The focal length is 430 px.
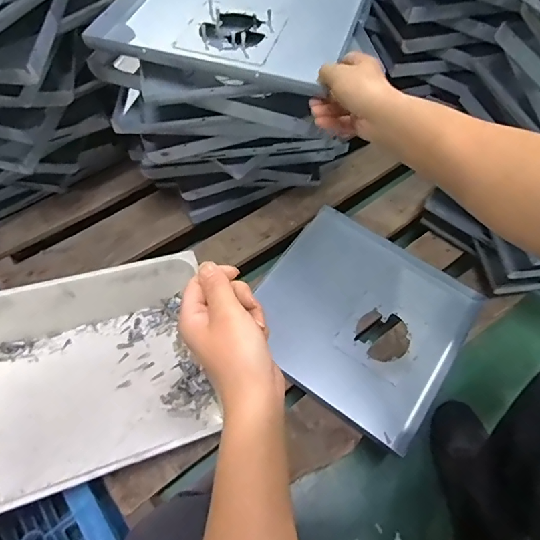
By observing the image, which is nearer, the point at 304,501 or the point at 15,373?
the point at 15,373

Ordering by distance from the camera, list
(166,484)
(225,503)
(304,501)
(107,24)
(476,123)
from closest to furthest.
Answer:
(225,503), (476,123), (107,24), (166,484), (304,501)

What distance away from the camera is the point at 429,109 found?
1.332 ft

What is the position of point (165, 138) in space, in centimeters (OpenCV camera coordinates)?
(-16.2, -20.4, 66.5)

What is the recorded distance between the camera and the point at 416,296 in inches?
30.57

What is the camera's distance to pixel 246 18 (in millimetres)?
613

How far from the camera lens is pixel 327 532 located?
27.08 inches

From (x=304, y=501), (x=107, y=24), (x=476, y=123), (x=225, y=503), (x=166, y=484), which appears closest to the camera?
(x=225, y=503)

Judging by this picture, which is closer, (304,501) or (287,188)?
(304,501)

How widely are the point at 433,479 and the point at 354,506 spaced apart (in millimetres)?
143

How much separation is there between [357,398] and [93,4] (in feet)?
2.307

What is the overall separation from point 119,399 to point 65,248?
0.995ft

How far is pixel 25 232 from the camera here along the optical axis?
82.0 cm

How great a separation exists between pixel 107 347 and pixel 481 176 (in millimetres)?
588

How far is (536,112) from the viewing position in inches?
24.26

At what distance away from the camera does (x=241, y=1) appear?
28.61 inches

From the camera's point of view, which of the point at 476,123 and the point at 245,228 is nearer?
the point at 476,123

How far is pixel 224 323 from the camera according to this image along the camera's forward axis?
34.4cm

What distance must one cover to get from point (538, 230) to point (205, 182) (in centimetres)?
55.3

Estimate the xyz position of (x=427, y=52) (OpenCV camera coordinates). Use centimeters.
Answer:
(28.3, -39.1, 77.1)

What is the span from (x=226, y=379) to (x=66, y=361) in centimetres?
44.2

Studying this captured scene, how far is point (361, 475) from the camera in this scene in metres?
0.736

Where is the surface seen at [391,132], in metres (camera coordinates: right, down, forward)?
(0.123, -0.139, 0.434)
